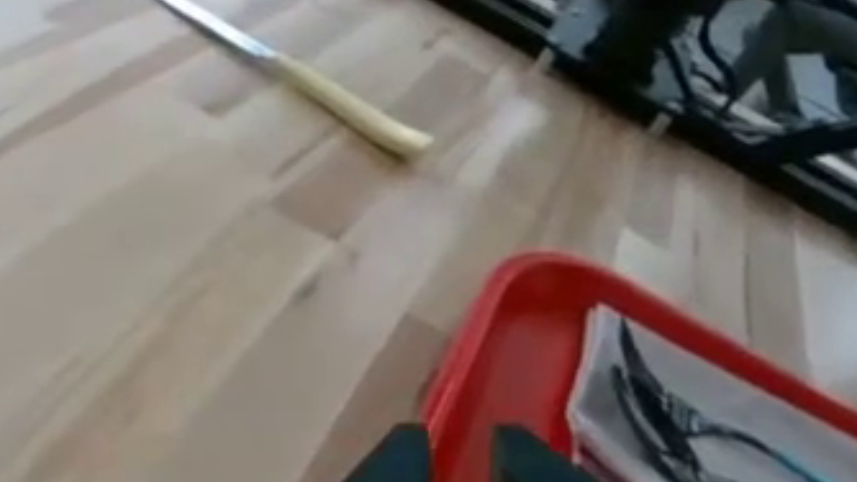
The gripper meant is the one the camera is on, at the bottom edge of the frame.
which direction should the robot hand go, and how much, to face the yellow handle seen at (368,121) straight on
left 2.6 cm; up 0.2 cm
Distance from the jaw tips to the yellow handle seen at (368,121) along the approach axis?
39.3 cm
